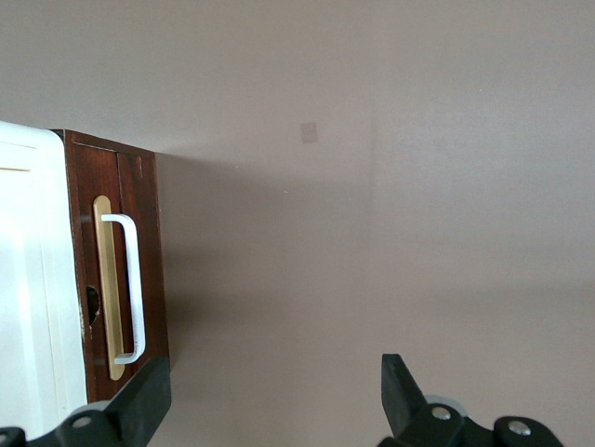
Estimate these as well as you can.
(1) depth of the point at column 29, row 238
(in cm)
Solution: 29.1 centimeters
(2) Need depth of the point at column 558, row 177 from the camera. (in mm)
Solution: 546 millimeters
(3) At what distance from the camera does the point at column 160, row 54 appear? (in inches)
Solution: 20.7 inches
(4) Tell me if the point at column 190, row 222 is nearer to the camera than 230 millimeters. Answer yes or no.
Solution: no
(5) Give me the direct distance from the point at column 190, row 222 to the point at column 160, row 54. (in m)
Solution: 0.249 meters
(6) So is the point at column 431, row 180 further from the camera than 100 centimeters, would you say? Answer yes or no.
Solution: no
